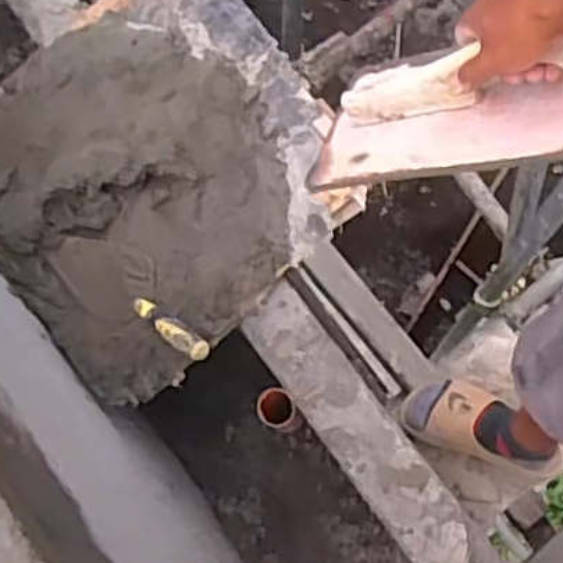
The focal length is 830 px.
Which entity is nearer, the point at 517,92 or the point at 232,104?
the point at 517,92

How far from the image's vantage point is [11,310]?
1128mm

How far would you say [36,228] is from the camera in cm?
118.3

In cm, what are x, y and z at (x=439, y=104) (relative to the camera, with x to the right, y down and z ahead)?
(14.1, -15.7, 73.7)

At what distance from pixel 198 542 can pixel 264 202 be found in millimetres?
477

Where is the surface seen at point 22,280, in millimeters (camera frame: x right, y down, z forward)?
(-356, -1, 1194)

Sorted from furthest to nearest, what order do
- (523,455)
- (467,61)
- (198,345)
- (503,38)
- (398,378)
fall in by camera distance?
(398,378) > (523,455) > (198,345) > (467,61) > (503,38)

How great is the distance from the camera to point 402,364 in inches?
68.72

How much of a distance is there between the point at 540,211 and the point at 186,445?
740 millimetres

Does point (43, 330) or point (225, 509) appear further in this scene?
point (225, 509)

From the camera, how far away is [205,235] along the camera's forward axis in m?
1.147

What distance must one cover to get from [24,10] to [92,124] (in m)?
0.238

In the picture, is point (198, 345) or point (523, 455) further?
point (523, 455)

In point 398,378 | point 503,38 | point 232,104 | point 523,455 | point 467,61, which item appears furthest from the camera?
point 398,378

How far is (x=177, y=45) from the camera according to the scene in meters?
1.202

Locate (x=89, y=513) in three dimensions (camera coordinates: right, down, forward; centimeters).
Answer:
(-19.6, 23.9, 86.6)

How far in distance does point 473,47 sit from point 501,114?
0.059 m

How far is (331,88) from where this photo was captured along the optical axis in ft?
6.598

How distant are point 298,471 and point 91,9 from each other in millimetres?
777

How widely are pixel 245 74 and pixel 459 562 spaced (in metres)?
0.714

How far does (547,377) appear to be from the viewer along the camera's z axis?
0.765 meters

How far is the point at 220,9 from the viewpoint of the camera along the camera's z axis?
3.950ft

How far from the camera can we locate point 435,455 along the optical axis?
134.7 cm
